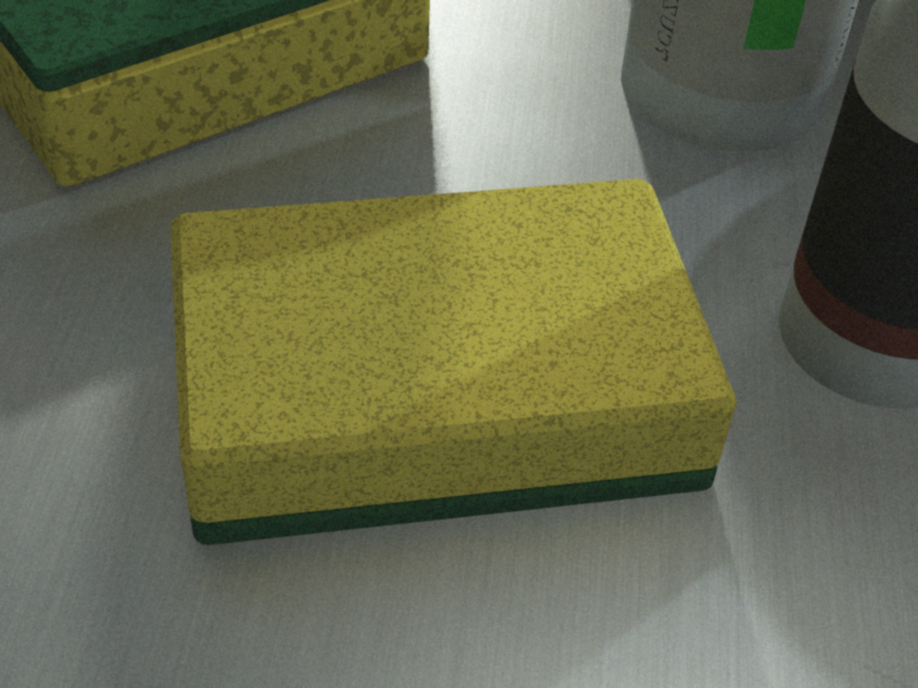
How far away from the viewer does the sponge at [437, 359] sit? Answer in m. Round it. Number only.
0.26
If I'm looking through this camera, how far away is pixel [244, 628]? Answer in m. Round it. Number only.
0.25
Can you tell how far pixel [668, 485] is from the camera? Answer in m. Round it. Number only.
0.27
